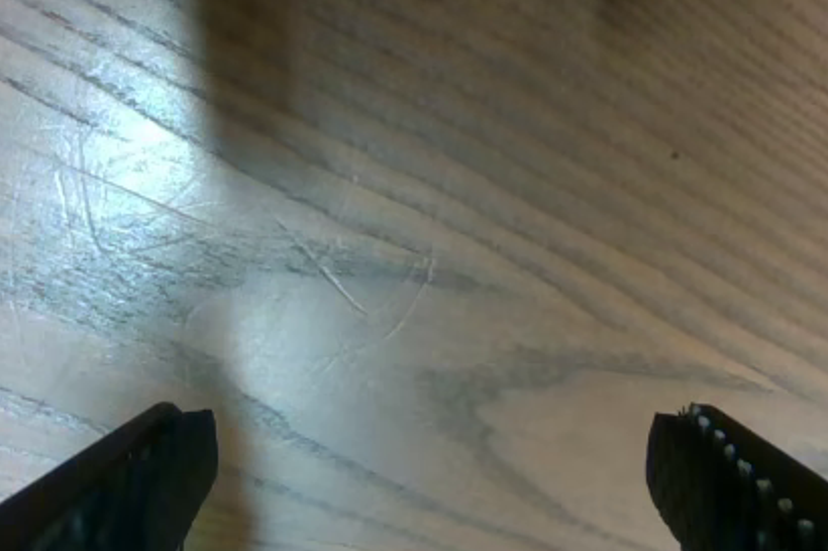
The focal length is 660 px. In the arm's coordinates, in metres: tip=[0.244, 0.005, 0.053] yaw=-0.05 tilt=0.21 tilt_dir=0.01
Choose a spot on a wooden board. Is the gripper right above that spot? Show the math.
Wooden board: pixel (429, 152)
Spot straight below the gripper: (374, 237)
Error right in the image ≈ 0.012 m
Error up in the image ≈ 0.020 m
Image right, in the arm's axes = (cos(yaw), sin(yaw)) = (cos(-0.05), sin(-0.05)) = (0.999, -0.050)
Image up, in the arm's axes = (-sin(yaw), cos(yaw)) = (0.050, 0.999)
Move = error right × image right + error up × image up = 0.012 × (0.999, -0.050) + 0.020 × (0.050, 0.999) = (0.013, 0.019) m
New position = tip + move = (0.244, 0.005) + (0.013, 0.019) = (0.257, 0.024) m
Length of the move = √(0.013² + 0.019²) = 0.023 m
Lined up (within 0.02 m)? 0.023 ≥ 0.02, so no
